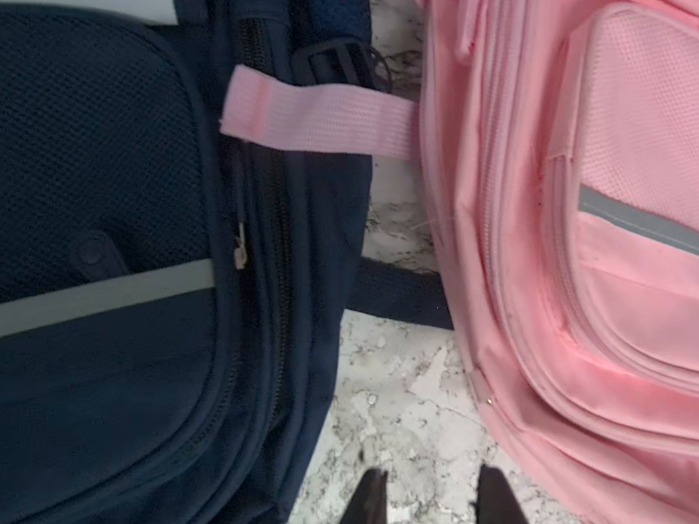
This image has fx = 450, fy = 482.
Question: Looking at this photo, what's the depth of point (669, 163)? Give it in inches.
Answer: 5.9

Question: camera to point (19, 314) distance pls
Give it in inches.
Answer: 6.0

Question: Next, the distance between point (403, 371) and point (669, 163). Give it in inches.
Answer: 5.5

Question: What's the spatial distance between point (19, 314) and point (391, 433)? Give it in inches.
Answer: 5.7

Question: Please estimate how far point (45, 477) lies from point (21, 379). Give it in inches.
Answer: 1.1

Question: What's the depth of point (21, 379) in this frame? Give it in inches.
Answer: 6.1

